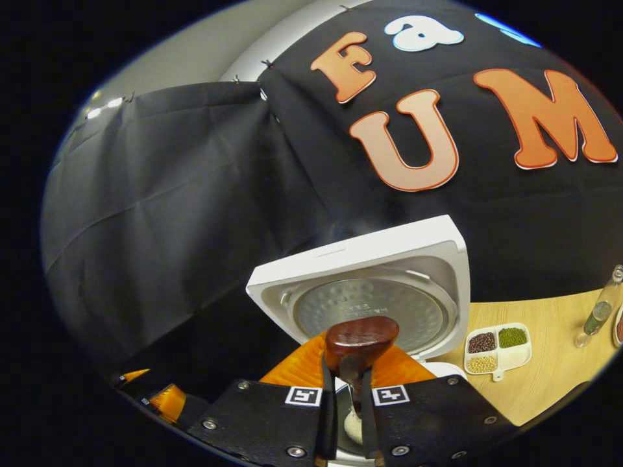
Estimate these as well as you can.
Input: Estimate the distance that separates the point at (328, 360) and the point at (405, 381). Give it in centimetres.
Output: 4.0 cm
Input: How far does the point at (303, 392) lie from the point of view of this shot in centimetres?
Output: 6.1 cm
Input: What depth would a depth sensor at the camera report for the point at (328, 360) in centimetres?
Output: 8.7 cm
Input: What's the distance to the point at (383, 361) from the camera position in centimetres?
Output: 8.8 cm
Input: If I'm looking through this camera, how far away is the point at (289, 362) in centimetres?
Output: 9.2 cm
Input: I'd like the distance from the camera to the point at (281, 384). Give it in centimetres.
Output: 7.2 cm
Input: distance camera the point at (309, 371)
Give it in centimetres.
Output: 8.4 cm
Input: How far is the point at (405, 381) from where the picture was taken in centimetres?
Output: 6.7 cm
